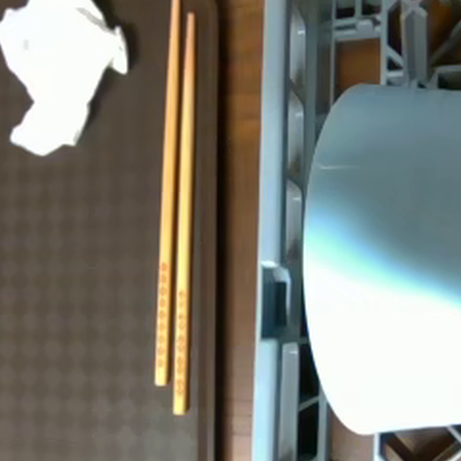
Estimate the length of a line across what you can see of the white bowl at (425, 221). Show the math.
True size ≈ 9.7 cm
Edge pixels: (425, 91), (425, 425)
Apparent size = 425 - 91 = 334 px
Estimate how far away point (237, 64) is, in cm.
36.8
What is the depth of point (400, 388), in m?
0.172
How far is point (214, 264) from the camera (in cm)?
36.2
